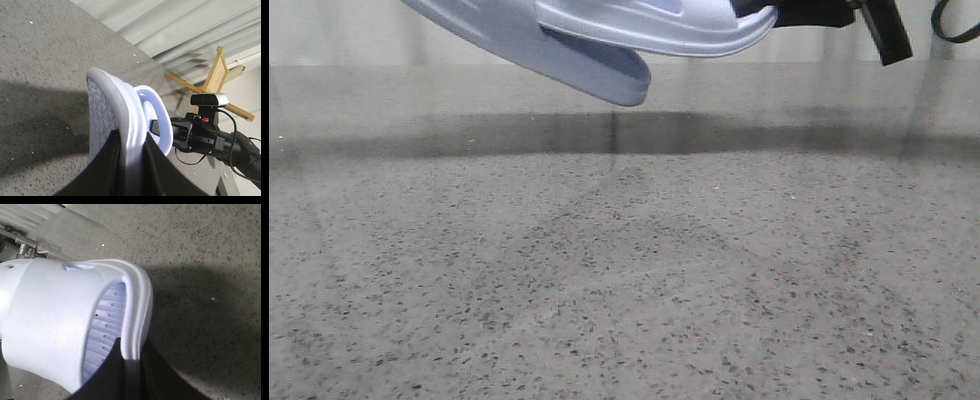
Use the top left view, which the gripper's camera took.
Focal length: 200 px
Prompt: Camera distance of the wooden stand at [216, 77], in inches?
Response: 39.0

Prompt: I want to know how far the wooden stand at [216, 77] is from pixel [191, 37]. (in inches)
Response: 11.7

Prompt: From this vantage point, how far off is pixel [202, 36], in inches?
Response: 33.9

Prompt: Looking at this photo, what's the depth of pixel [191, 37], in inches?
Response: 31.8

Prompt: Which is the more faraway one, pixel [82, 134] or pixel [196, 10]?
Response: pixel [196, 10]

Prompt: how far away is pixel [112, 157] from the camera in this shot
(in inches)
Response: 3.3

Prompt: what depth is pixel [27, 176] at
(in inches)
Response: 9.1

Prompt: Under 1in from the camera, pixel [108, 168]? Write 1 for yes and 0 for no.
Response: 0

